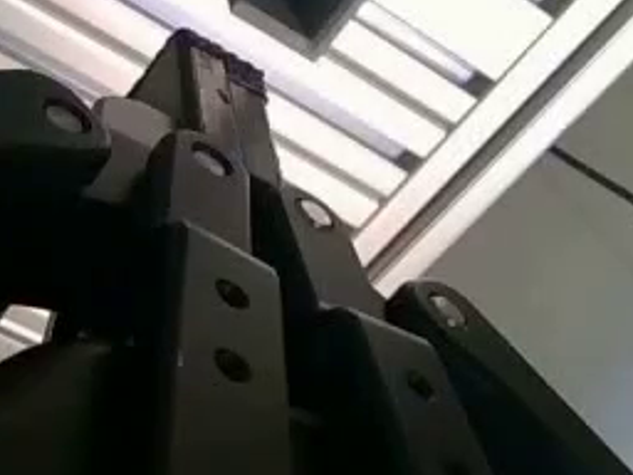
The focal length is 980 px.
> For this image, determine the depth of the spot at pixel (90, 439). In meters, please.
0.078 meters
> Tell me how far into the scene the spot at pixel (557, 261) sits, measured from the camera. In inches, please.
47.7 inches
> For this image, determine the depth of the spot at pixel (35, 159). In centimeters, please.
9.9 centimeters
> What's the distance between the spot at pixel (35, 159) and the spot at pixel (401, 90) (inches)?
11.0 inches
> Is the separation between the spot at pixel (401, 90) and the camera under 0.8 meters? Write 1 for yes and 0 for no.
1
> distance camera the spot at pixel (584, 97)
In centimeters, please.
37.7 centimeters
